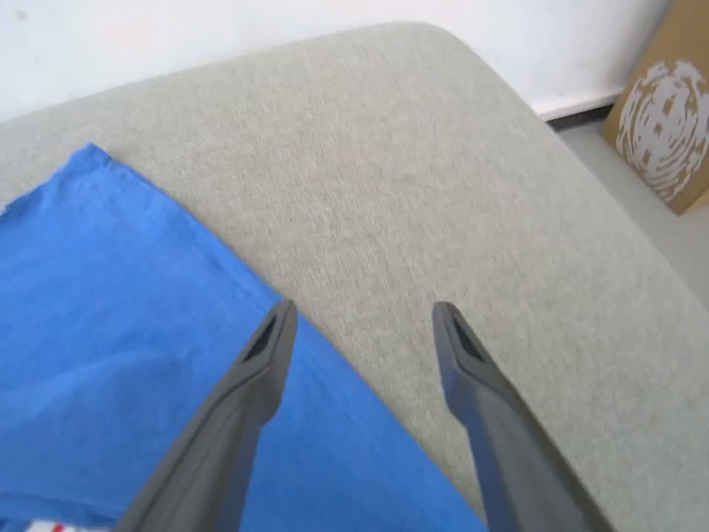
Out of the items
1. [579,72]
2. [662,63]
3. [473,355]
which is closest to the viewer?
[473,355]

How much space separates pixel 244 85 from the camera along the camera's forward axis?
32.8 centimetres

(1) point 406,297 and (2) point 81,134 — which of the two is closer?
(1) point 406,297

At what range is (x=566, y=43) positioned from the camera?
57.7 centimetres

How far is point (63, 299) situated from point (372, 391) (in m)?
0.187

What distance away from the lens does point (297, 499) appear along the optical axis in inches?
6.46

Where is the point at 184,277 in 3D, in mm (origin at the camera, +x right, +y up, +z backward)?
(-100, -7, -217)

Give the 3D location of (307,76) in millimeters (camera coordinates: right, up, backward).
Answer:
(-42, 172, -328)

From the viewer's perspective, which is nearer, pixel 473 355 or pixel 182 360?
pixel 473 355

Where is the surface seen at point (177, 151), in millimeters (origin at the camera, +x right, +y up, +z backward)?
(-135, 88, -279)

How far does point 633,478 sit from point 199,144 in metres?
0.341

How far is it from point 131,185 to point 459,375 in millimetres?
266

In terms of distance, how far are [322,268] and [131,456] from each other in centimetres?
13.3

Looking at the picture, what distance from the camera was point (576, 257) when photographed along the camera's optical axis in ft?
0.734

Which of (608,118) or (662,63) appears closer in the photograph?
(662,63)

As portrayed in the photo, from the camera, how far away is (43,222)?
24.6 centimetres

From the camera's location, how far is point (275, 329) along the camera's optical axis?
93 mm

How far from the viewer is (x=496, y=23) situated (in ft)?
1.703

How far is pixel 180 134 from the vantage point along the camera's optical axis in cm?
29.0

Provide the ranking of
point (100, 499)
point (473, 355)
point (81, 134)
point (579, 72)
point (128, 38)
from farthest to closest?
point (579, 72)
point (128, 38)
point (81, 134)
point (100, 499)
point (473, 355)

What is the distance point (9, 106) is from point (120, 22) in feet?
0.605

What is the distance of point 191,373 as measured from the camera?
191 millimetres

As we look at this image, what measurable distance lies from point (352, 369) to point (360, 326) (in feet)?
0.077
